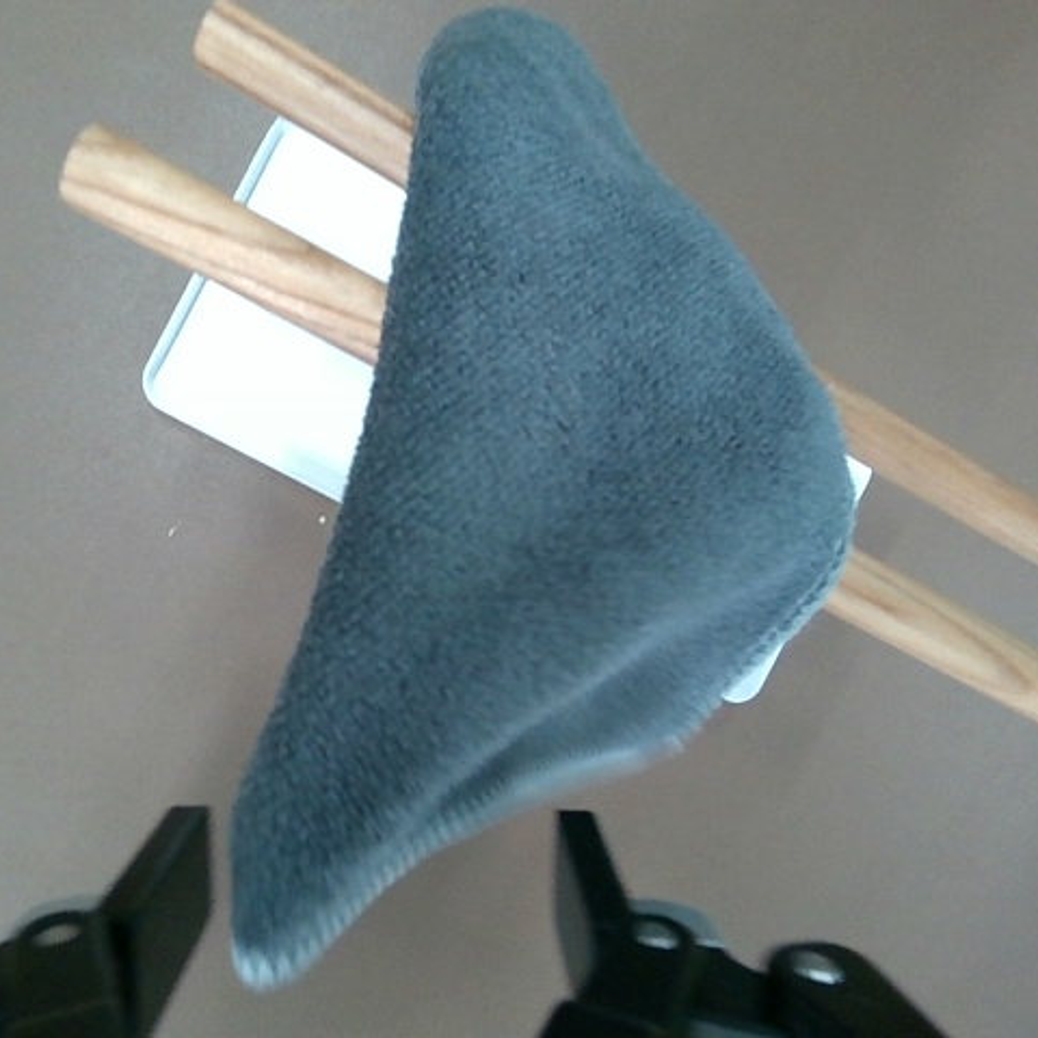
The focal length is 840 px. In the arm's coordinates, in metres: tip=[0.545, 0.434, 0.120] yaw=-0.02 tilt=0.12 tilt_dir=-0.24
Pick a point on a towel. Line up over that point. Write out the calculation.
Towel: at (595, 513)
Going straight down, the gripper lands at: (364, 670)
Offset right in the picture ≈ 0.034 m
Offset up in the picture ≈ 0.067 m
Picture right, in the arm's axes = (cos(yaw), sin(yaw)) = (cos(-0.02), sin(-0.02)) = (1.000, -0.020)
Picture up, in the arm's axes = (-sin(yaw), cos(yaw)) = (0.020, 1.000)
Move = offset right × picture right + offset up × picture up = 0.034 × (1.000, -0.020) + 0.067 × (0.020, 1.000) = (0.035, 0.066) m
New position = tip + move = (0.545, 0.434) + (0.035, 0.066) = (0.580, 0.500) m
Distance to move = √(0.035² + 0.066²) = 0.075 m
Lined up before moving (within 0.02 m)? 0.075 ≥ 0.02, so no
